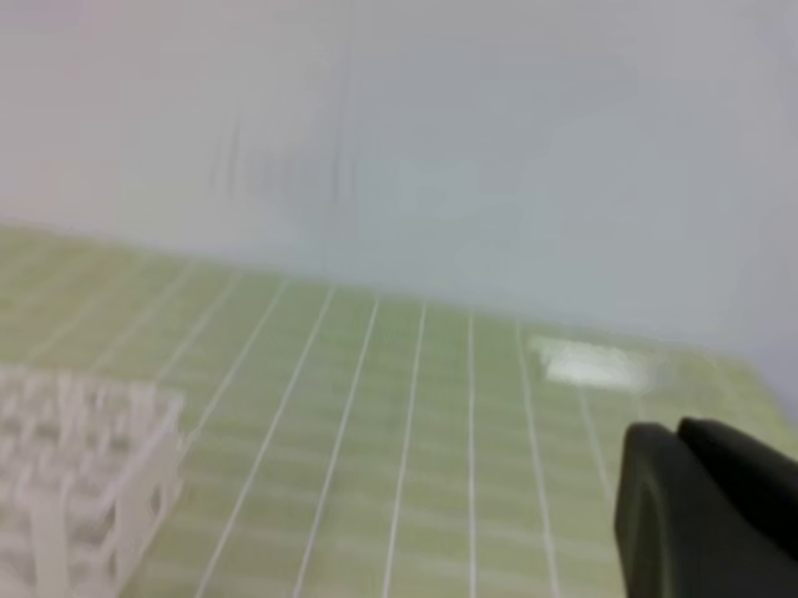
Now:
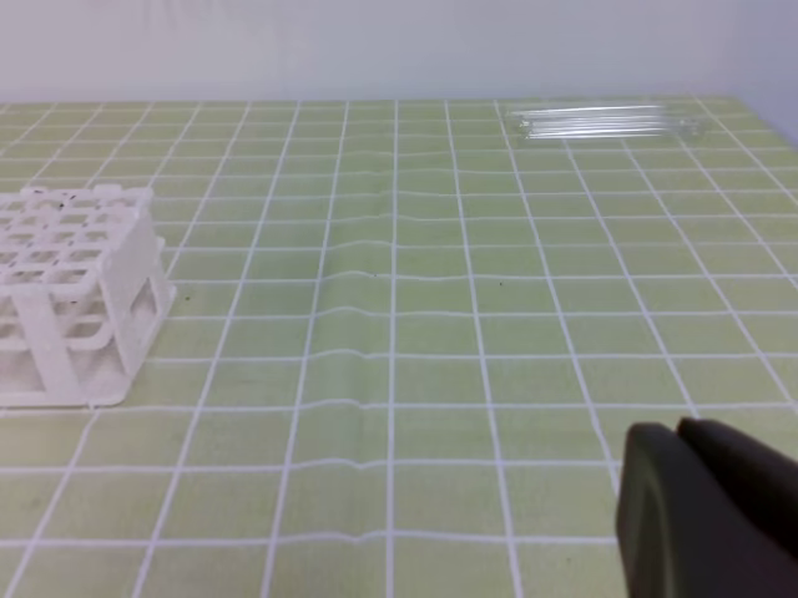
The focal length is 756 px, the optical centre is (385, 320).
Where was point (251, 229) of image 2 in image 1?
[265, 425]
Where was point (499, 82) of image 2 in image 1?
[523, 306]
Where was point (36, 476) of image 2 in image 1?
out of view
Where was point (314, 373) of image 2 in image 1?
out of view
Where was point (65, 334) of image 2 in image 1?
[70, 545]
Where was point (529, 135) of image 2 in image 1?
[546, 372]
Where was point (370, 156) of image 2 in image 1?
[392, 361]
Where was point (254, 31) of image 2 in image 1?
[306, 217]
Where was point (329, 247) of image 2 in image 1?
[338, 462]
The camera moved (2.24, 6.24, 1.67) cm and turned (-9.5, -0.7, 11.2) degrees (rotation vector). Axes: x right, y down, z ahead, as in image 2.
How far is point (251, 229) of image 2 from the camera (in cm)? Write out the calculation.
Match in image 1: (265, 425)
Lens distortion: small
Corrected for the turn = (265, 425) rotated by (9.5, 0.7, -11.2) degrees = (286, 320)
Shift in y = 320 − 229 = 91 px
Pixels from centre = 320 − 320 = 0 px
Depth = (focal length × move down − pixels from centre × move ahead) ÷ shift = (756 × 6.24 − 0 × 1.67) ÷ 91 = (4717.44 − 0) ÷ 91 = 4717.44 ÷ 91 = 51.8 cm
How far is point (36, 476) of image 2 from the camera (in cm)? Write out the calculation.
Match in image 1: out of view, so can't triangulate
Depth ≈ 32.5 cm
